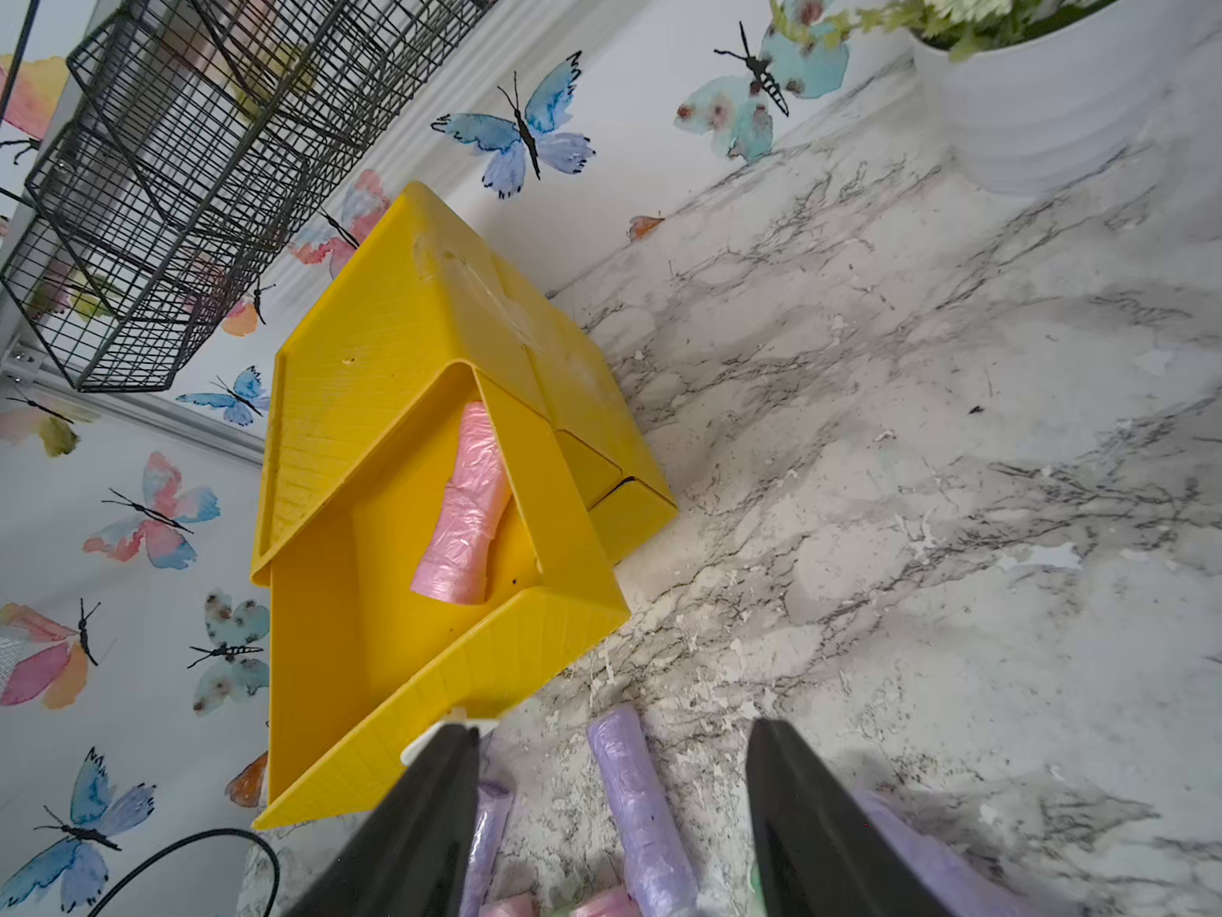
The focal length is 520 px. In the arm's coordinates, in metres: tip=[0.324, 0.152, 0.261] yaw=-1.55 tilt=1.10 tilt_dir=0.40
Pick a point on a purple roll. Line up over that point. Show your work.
Purple roll: at (659, 871)
Going straight down, the gripper lands at: (888, 771)
Offset right in the picture ≈ -0.124 m
Offset up in the picture ≈ -0.047 m
Picture right, in the arm's axes = (cos(yaw), sin(yaw)) = (cos(-1.55), sin(-1.55)) = (0.021, -1.000)
Picture up, in the arm's axes = (-sin(yaw), cos(yaw)) = (1.000, 0.021)
Move = offset right · picture right + offset up · picture up = -0.124 · (0.021, -1.000) + (-0.047) · (1.000, 0.021) = (-0.050, 0.123) m
New position = tip + move = (0.324, 0.152) + (-0.050, 0.123) = (0.274, 0.275) m
Distance to move = √((-0.050)² + 0.123²) = 0.133 m
Lined up before moving (within 0.02 m)? 0.133 ≥ 0.02, so no
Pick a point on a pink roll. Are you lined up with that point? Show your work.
Pink roll: at (479, 490)
Going straight down, the gripper lands at: (888, 771)
Offset right in the picture ≈ -0.132 m
Offset up in the picture ≈ 0.118 m
Picture right, in the arm's axes = (cos(yaw), sin(yaw)) = (cos(-1.55), sin(-1.55)) = (0.021, -1.000)
Picture up, in the arm's axes = (-sin(yaw), cos(yaw)) = (1.000, 0.021)
Move = offset right · picture right + offset up · picture up = -0.132 · (0.021, -1.000) + 0.118 · (1.000, 0.021) = (0.115, 0.134) m
New position = tip + move = (0.324, 0.152) + (0.115, 0.134) = (0.439, 0.286) m
Distance to move = √(0.115² + 0.134²) = 0.177 m
Lined up (within 0.02 m)? 0.177 ≥ 0.02, so no
